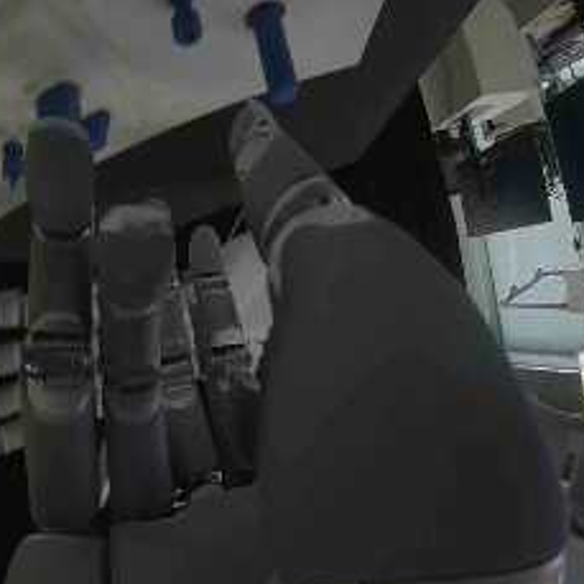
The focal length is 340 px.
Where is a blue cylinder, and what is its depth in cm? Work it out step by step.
Pixel: (266, 21)
Endpoints: (261, 3), (292, 100)
Apparent span = sqrt((292 - 261)^2 + (100 - 3)^2) = 102 px
Physical span ≈ 4.7 cm
Distance from the camera = focal length * physical span / apparent span = 340 * 4.7 / 102 = 15.7 cm
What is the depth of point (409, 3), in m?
0.205
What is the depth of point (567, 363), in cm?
314.0
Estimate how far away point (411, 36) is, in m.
0.255
